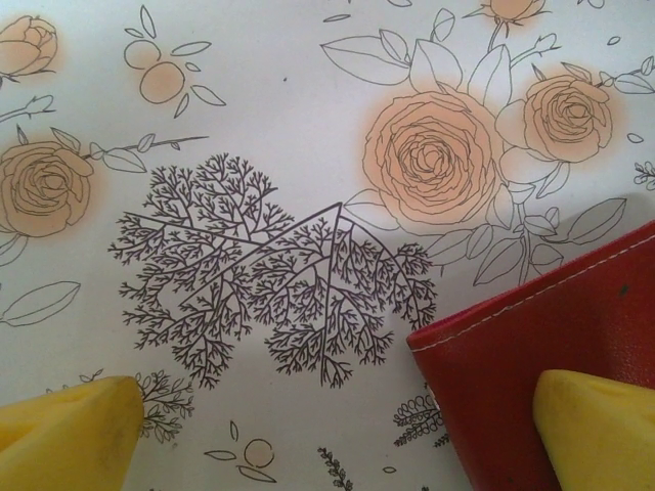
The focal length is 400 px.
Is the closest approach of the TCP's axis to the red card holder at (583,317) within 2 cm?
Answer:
No.
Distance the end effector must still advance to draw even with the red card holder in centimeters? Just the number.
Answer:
0.7
